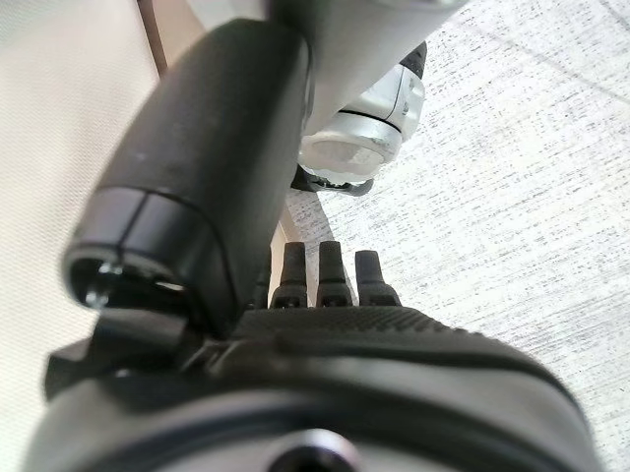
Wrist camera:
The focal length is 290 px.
Comparing how far pixel (566, 94) and pixel (31, 234) are from the camera, the nearer is pixel (31, 234).
Of pixel (54, 193) and pixel (559, 350), the one with the larger depth is pixel (559, 350).
The distance between the lens and pixel (550, 368) is 53 cm.
